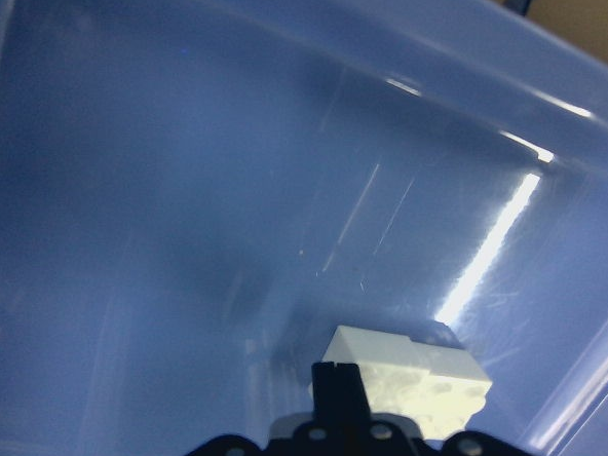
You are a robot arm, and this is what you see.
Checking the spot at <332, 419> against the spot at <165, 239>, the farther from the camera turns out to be the spot at <165, 239>.
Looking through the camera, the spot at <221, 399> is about 183 millimeters away.
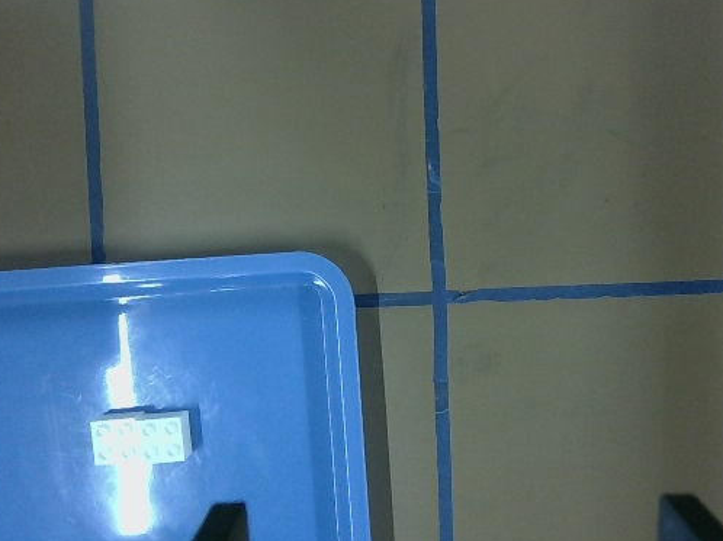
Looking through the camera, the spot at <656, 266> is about 479 millimeters away.
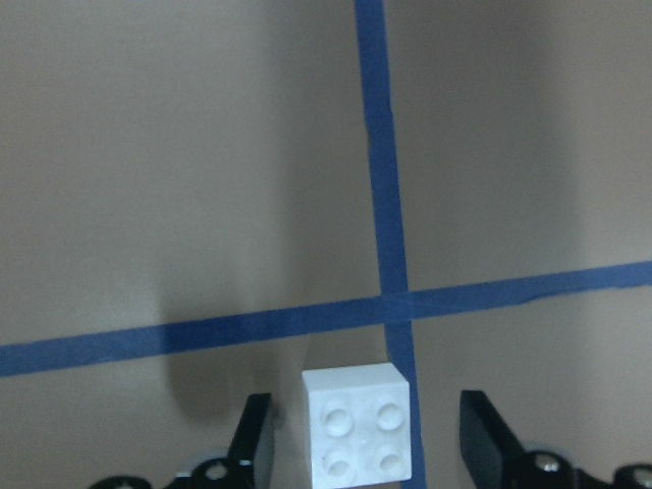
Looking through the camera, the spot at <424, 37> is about 165 millimeters away.
